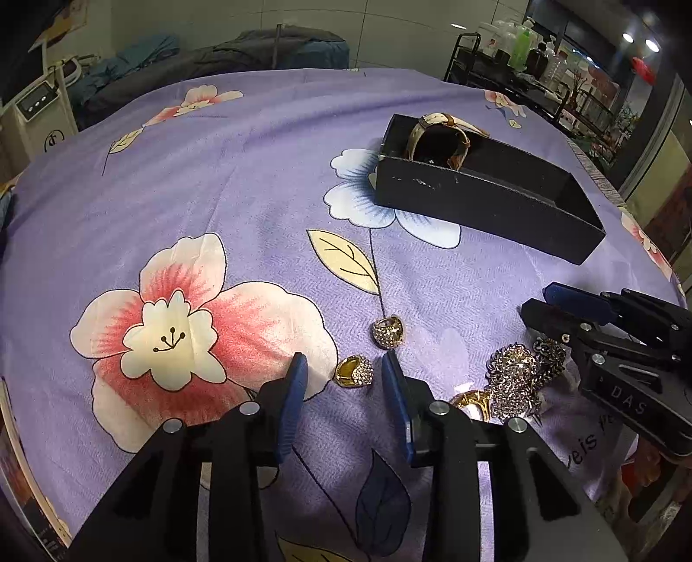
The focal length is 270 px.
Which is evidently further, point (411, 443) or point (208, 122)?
point (208, 122)

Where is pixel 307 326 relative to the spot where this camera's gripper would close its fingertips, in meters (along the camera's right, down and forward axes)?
(-0.019, -0.017, 0.003)

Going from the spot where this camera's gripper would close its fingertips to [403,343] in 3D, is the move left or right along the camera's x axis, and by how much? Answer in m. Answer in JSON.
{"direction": "right", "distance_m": 0.030}

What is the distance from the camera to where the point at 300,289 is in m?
0.145

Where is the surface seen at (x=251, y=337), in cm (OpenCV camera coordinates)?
(-4.8, 2.3, 12.7)

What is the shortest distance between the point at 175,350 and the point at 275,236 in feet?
0.310

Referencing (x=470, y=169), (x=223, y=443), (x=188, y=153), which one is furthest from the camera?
(x=470, y=169)

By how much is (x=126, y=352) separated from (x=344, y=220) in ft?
0.533

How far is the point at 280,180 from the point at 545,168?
255 millimetres

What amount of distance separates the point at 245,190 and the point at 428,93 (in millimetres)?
308

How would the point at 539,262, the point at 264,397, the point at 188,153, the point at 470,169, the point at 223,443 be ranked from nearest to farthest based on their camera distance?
the point at 223,443 < the point at 264,397 < the point at 539,262 < the point at 188,153 < the point at 470,169

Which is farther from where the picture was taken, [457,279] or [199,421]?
[457,279]

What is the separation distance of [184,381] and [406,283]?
132mm

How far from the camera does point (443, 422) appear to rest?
70 mm

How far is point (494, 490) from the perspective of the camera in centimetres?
5.4

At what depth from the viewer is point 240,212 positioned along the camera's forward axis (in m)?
0.176

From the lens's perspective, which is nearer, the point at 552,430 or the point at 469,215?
the point at 552,430

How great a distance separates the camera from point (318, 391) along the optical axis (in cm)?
11.6

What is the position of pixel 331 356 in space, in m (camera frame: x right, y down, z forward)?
(-0.007, 0.032, 0.126)

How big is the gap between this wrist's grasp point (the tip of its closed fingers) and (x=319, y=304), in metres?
0.032

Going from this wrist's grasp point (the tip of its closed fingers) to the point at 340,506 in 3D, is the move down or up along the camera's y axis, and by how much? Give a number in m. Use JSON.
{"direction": "down", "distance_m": 0.057}

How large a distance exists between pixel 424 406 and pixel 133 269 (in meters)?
0.192

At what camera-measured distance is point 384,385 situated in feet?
0.378

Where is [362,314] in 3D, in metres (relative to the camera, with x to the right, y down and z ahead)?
(0.009, 0.012, 0.140)

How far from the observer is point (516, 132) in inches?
12.21

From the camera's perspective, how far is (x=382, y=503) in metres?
0.087

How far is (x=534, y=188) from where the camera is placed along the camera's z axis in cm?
21.1
